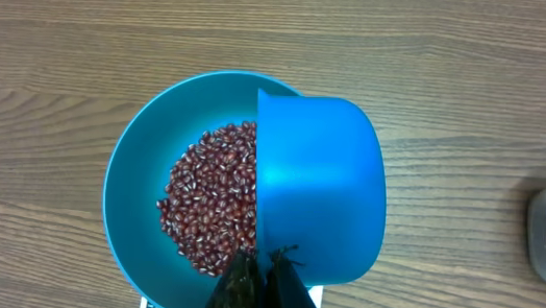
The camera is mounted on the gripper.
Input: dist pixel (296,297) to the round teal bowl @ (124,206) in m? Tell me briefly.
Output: About 0.211 metres.
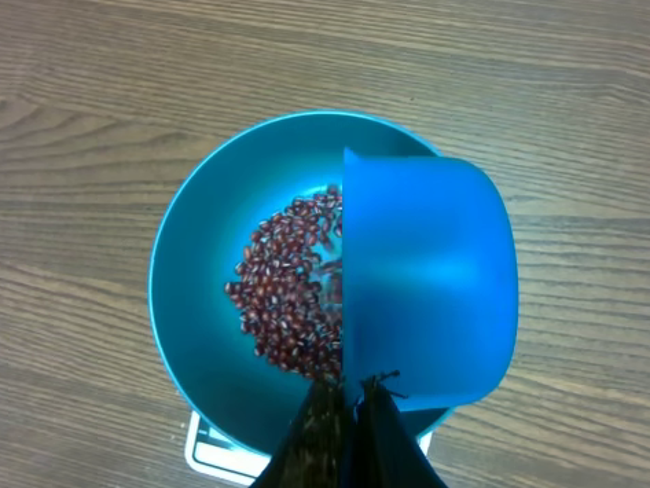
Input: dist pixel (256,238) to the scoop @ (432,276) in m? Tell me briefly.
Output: About 0.183 metres.
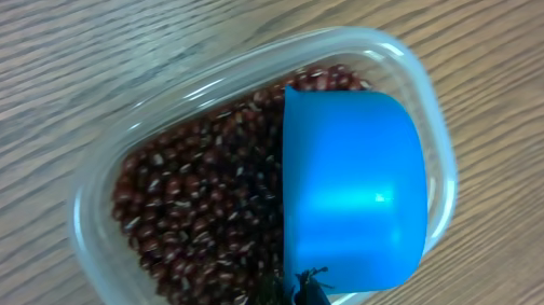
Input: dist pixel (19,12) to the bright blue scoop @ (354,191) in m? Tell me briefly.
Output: About 0.180 metres.
